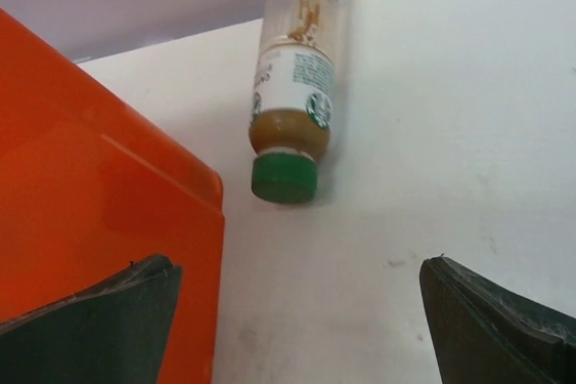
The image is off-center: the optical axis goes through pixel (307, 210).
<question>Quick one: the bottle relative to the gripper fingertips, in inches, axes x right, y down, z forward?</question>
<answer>-0.2, -3.9, 4.7</answer>
